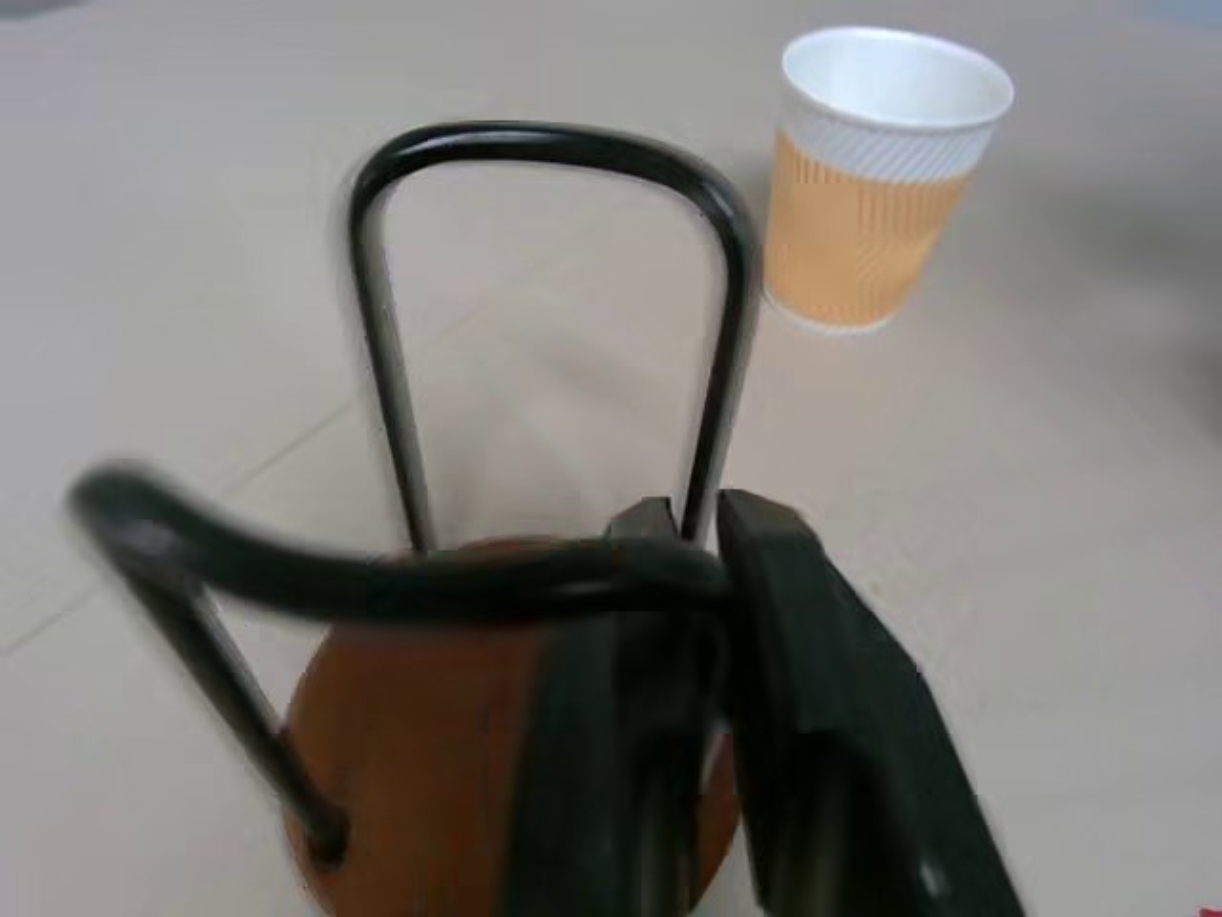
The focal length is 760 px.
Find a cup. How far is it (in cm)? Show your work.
Position in the image: (875, 220)
Endpoints: (774, 172), (962, 190)
Apparent span = sqrt((962 - 774)**2 + (190 - 172)**2) = 189 px
Physical span ~ 6.1 cm
Depth = focal length * physical span / apparent span = 760 * 6.1 / 189 = 24.5 cm
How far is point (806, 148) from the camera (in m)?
0.239
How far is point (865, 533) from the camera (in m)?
0.230
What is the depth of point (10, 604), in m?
0.208
